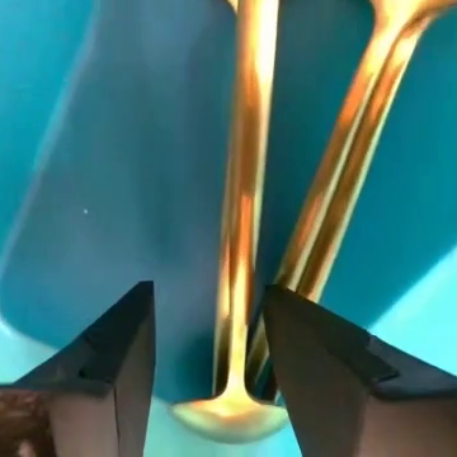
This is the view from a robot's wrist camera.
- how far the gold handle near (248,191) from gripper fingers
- 1.2 inches.
